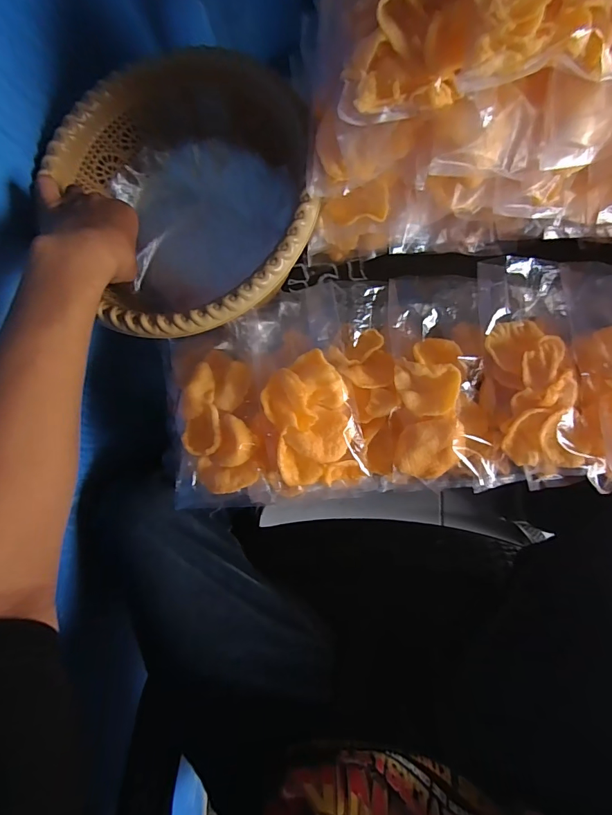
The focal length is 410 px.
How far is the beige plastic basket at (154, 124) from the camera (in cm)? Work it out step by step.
Edges: (180, 50), (180, 338)
Physical size ≈ 28.9 cm
Apparent size = 338 − 50 = 288 px
Distance from the camera = focal length × physical size ÷ apparent size = 410 × 28.9 ÷ 288 = 41.1 cm
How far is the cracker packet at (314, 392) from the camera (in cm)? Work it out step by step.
Edges: (327, 281), (325, 496)
Physical size ≈ 21.2 cm
Apparent size = √((327 − 325)² + (496 − 281)²) = 215 px
Distance from the camera = focal length × physical size ÷ apparent size = 410 × 21.2 ÷ 215 = 40.4 cm
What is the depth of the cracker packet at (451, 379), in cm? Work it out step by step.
Edges: (438, 277), (447, 477)
Physical size ≈ 19.2 cm
Apparent size = √((447 − 438)² + (477 − 277)²) = 200 px
Distance from the camera = focal length × physical size ÷ apparent size = 410 × 19.2 ÷ 200 = 39.4 cm
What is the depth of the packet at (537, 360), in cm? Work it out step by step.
Edges: (538, 259), (538, 483)
Physical size ≈ 20.8 cm
Apparent size = 483 − 259 = 224 px
Distance from the camera = focal length × physical size ÷ apparent size = 410 × 20.8 ÷ 224 = 38.1 cm
